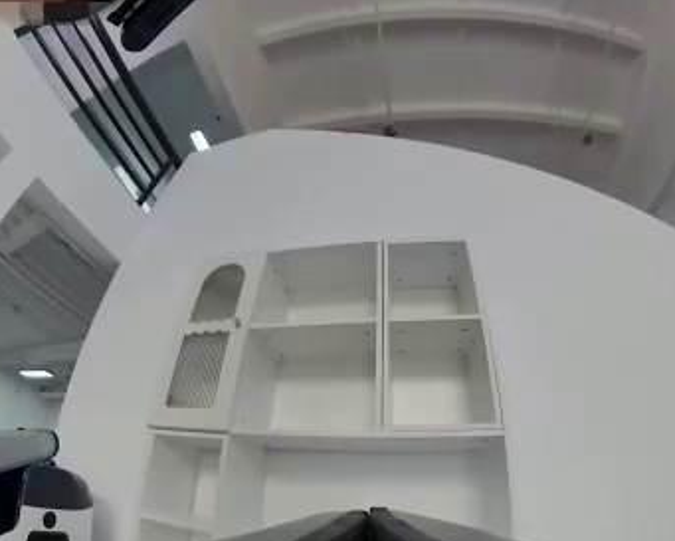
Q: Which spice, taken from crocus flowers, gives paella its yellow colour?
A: Saffron
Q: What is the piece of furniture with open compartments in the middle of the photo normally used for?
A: It is normally used for storing or displaying household items.
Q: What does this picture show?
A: A wide-angle indoor view of an empty white shelf unit with a small arched cabinet door against a white wall, with black railing bars at the upper left and gripper tips at the bottom edge.
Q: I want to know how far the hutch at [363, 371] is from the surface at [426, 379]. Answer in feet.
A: Approximately 0.7 ft.
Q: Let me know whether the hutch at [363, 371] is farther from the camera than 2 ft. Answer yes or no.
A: Yes.
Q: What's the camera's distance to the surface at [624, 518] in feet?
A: Approximately 1.4 ft.
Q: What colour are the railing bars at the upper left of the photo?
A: Black
